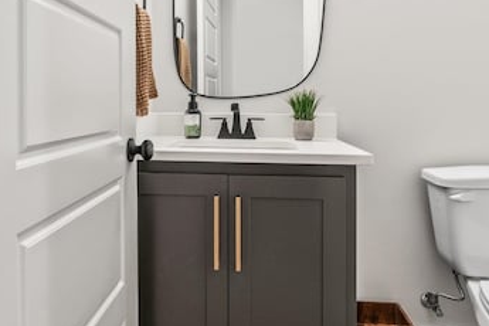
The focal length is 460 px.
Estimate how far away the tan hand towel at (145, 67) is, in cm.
158.7
